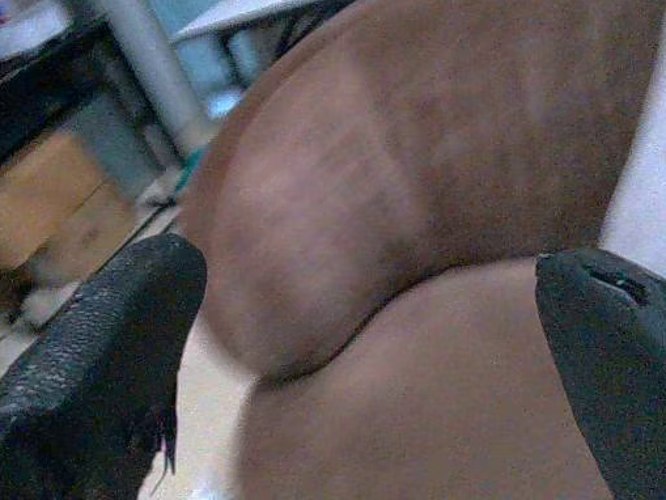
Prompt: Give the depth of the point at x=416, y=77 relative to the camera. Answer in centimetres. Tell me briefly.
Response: The point at x=416, y=77 sits 65 cm from the camera.

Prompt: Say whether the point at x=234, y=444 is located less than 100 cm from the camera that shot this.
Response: Yes

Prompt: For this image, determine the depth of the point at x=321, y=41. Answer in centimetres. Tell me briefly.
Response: From the lens, the point at x=321, y=41 is about 68 cm away.

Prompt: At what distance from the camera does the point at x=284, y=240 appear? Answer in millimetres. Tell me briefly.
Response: The z-distance from the camera to the point at x=284, y=240 is 625 mm.

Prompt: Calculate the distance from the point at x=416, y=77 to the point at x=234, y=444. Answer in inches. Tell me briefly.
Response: The Euclidean distance from the point at x=416, y=77 to the point at x=234, y=444 measures 22 in.

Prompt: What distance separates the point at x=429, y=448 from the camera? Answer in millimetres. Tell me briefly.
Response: Measured from the camera, the point at x=429, y=448 is 540 mm away.

